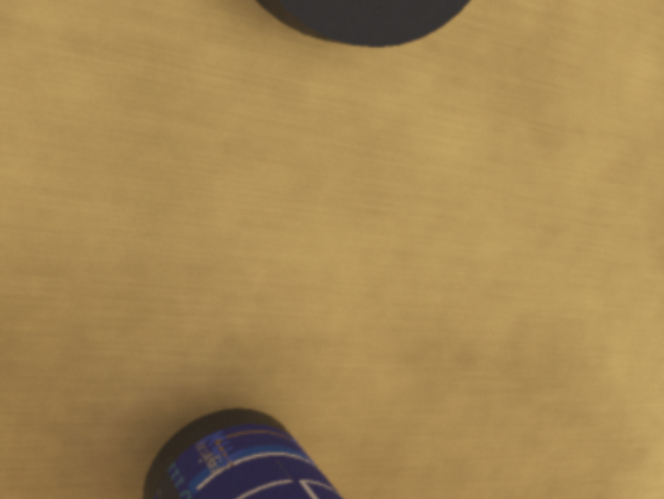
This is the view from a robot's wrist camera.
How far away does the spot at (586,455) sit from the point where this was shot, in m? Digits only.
0.451

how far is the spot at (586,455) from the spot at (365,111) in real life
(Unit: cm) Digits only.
24.5

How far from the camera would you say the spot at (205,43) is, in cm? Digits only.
29.7

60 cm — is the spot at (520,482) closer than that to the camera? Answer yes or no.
Yes

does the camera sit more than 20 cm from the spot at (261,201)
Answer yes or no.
Yes

